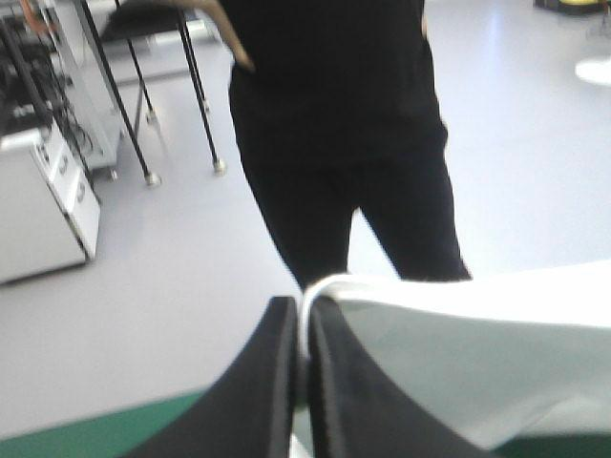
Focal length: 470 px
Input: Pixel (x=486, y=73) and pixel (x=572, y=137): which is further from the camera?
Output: pixel (x=486, y=73)
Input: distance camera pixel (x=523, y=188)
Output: 2.16 m
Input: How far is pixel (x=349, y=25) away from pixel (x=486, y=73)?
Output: 3.01 m
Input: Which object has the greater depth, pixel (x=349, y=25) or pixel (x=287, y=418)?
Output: pixel (x=349, y=25)
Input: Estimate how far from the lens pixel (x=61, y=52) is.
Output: 2.34 m
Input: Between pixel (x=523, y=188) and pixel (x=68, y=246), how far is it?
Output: 2.02 m
